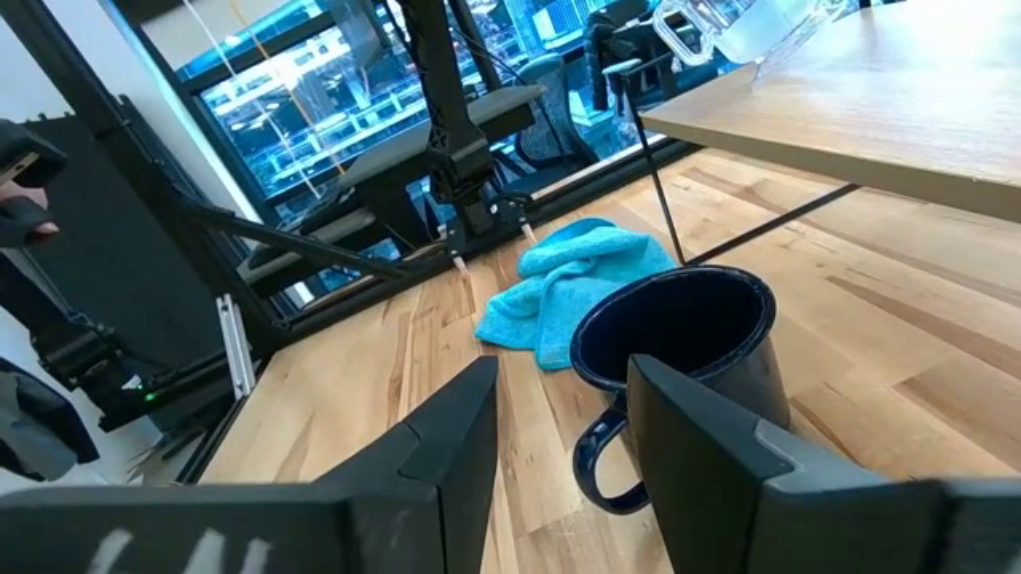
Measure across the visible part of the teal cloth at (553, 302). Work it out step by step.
Real size ≈ 16.1 cm
Opposite edges: (509, 346), (628, 231)
Apparent size = sqrt((628 - 509)^2 + (346 - 231)^2) = 165 px
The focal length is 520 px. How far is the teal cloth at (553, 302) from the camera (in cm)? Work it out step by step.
Depth = focal length * real size / apparent size = 520 * 16.1 / 165 = 50.7 cm
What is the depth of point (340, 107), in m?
3.47
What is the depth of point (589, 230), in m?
0.60
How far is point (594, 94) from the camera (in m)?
3.48
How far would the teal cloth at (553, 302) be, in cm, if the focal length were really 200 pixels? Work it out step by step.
Depth = focal length * real size / apparent size = 200 * 16.1 / 165 = 19.5 cm
